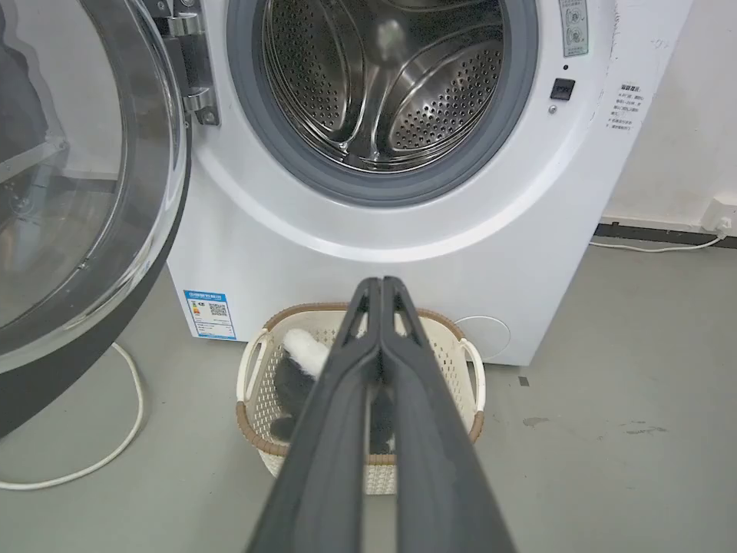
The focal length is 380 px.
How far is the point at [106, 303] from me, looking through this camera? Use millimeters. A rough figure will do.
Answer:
291 millimetres.
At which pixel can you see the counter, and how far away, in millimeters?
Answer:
No counter in this image.
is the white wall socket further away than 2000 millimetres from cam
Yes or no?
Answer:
No.
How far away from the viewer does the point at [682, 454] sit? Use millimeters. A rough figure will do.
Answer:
567 millimetres.
